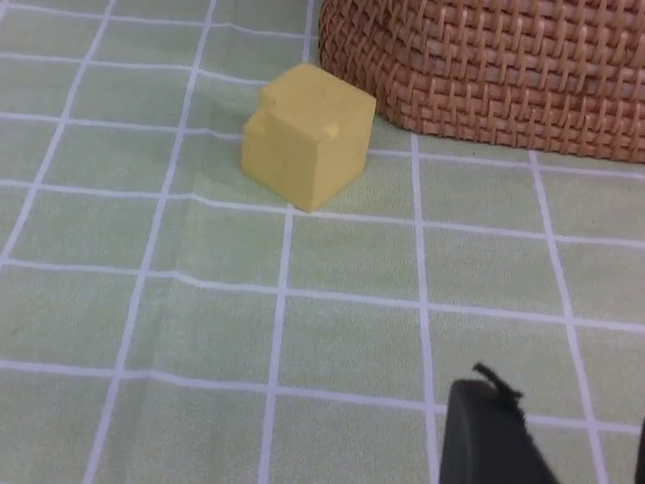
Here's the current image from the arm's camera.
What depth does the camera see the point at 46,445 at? roughly 0.226 meters
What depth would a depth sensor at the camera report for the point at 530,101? roughly 0.324 meters
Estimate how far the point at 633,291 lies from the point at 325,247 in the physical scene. roughly 0.109 meters
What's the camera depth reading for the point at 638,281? roughly 0.300 meters
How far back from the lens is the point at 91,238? roughly 0.281 meters
